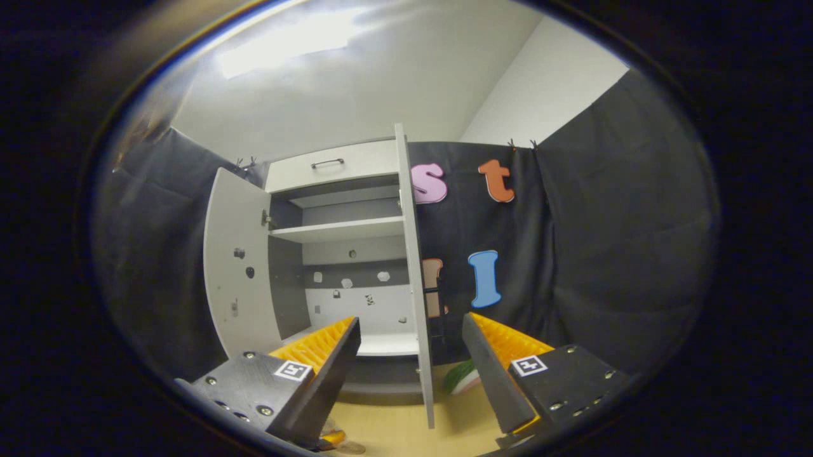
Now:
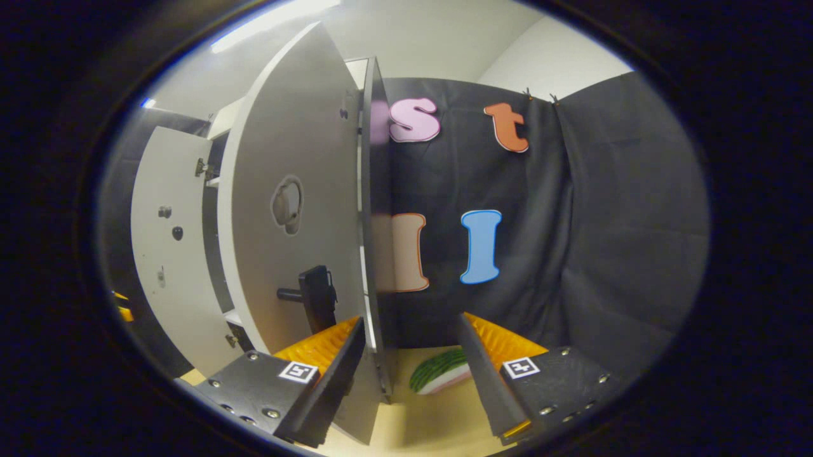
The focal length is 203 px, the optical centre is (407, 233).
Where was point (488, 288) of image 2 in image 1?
[494, 310]
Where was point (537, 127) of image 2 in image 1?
[521, 175]
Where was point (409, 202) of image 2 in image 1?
[429, 250]
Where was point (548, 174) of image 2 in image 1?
[531, 215]
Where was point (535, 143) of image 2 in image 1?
[520, 190]
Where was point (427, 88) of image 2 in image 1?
[435, 153]
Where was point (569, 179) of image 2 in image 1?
[549, 216]
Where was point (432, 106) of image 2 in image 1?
[439, 171]
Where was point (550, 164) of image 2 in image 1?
[533, 207]
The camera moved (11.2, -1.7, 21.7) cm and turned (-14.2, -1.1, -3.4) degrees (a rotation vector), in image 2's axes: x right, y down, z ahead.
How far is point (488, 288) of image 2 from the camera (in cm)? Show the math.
Same point in image 1: (494, 310)
Lens distortion: too large to triangulate
Depth ≈ 71.2 cm
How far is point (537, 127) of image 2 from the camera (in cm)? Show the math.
Same point in image 1: (521, 175)
Lens distortion: too large to triangulate
Depth ≈ 67.2 cm
